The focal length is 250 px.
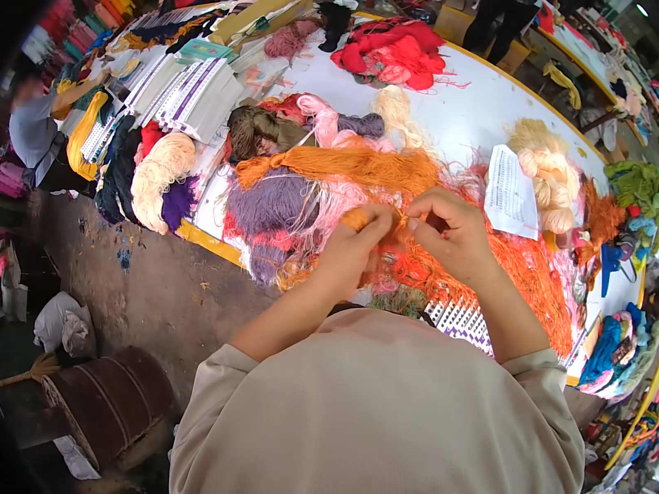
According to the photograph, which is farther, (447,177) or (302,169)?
(447,177)

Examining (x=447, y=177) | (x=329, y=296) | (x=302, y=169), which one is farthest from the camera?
(x=447, y=177)

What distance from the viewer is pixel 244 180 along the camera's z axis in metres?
0.634

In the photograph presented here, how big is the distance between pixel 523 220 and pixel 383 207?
621 millimetres

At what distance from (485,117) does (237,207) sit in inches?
36.37

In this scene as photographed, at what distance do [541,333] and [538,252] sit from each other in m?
0.582

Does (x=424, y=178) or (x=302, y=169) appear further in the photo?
(x=424, y=178)

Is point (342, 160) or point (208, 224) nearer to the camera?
point (342, 160)

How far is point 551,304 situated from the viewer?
630 mm

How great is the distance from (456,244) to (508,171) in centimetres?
63.7

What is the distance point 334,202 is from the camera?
617 millimetres

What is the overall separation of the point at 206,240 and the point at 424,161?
0.720m

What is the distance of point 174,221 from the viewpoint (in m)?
0.721

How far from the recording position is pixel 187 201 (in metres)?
0.731

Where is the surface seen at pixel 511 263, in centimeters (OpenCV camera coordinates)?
(55.7, 5.1, 63.5)

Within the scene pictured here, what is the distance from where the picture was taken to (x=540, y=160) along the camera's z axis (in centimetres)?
60.6

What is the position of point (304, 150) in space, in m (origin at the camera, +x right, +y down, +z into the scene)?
(-0.063, -0.231, 0.577)

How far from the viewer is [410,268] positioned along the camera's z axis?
2.202ft

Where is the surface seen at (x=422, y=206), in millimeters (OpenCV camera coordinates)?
(100, -44, 258)

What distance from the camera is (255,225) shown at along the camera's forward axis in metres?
0.632

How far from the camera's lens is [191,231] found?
73.1cm

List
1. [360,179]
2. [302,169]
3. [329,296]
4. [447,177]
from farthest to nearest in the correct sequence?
[447,177] > [360,179] > [302,169] > [329,296]

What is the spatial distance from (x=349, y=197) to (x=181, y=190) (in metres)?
0.559
